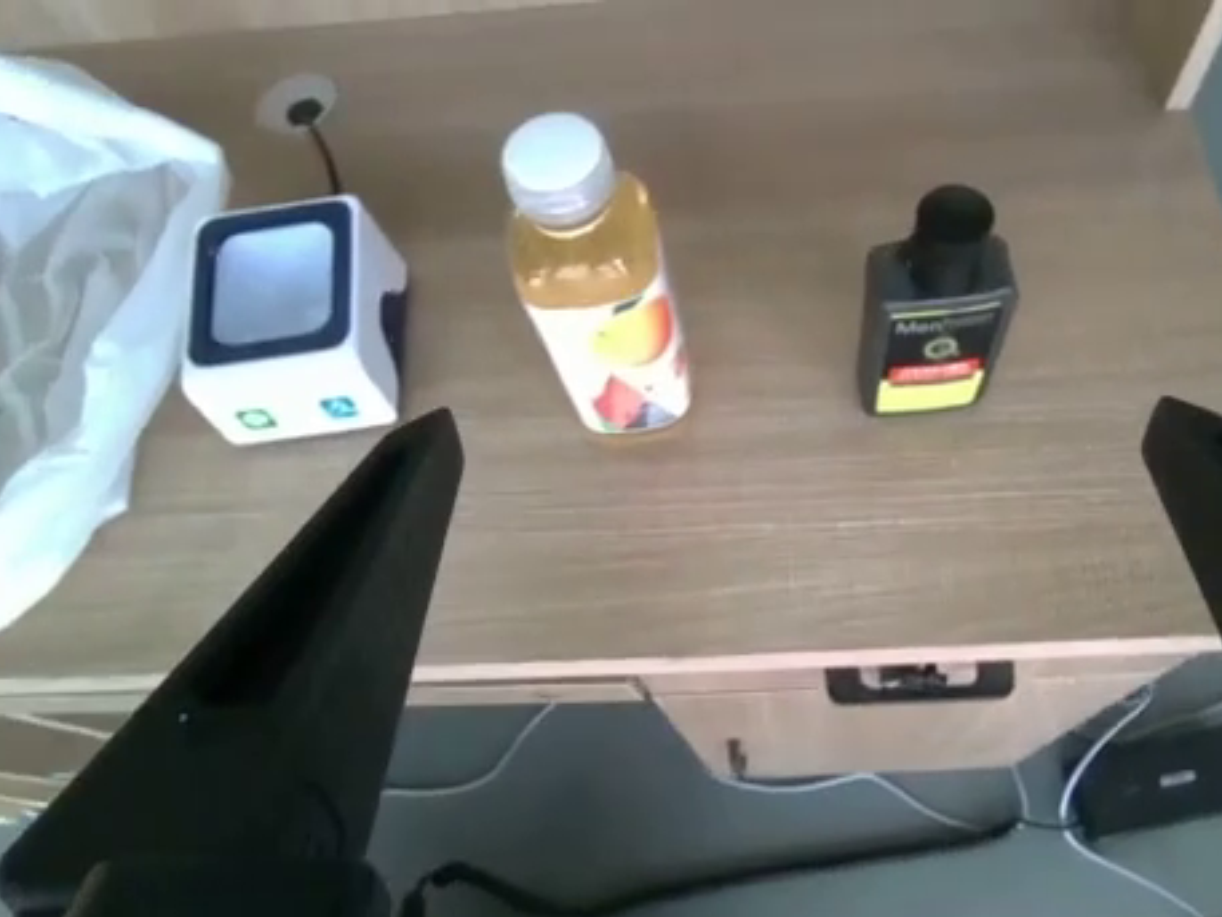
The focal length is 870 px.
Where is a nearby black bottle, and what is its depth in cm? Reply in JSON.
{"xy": [939, 316], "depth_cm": 36.7}
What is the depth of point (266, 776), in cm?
6.7
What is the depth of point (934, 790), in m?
1.066
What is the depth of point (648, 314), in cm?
36.9
